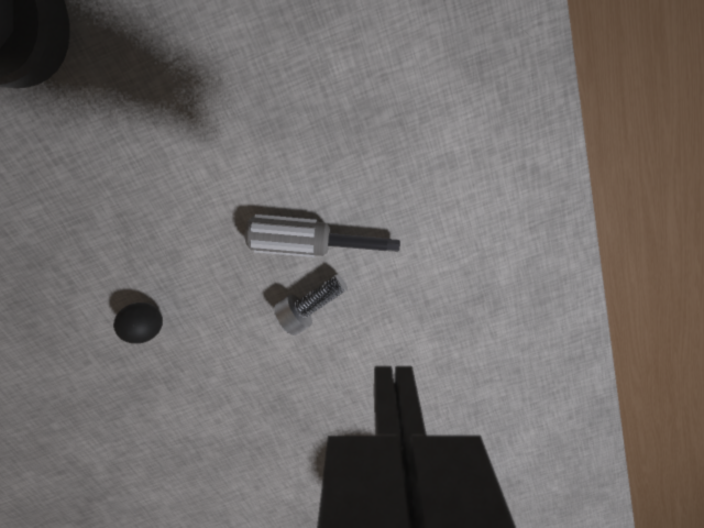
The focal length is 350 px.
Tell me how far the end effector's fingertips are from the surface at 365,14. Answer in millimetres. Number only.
231
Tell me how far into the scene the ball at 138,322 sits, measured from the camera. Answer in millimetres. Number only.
264
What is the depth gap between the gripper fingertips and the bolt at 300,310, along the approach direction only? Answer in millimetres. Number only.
159
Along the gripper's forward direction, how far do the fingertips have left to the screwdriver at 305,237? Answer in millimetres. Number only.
155
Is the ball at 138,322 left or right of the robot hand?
left
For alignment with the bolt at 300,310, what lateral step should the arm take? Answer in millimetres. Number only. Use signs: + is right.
-59
